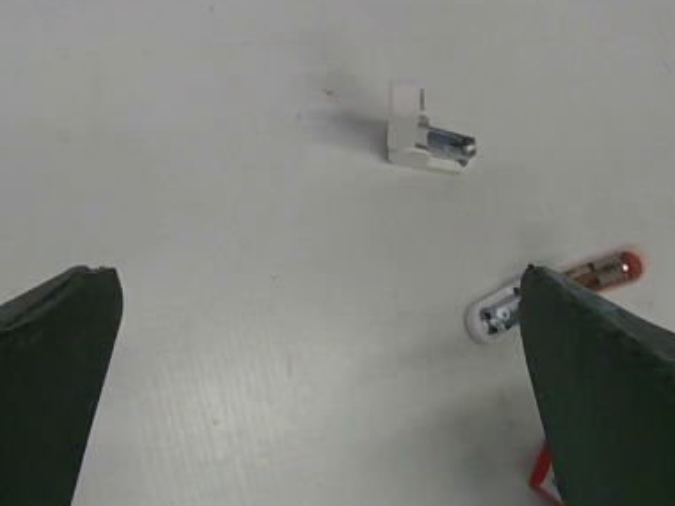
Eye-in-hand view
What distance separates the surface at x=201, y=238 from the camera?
373 mm
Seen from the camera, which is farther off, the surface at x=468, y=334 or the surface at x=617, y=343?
the surface at x=468, y=334
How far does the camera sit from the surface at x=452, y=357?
426 mm
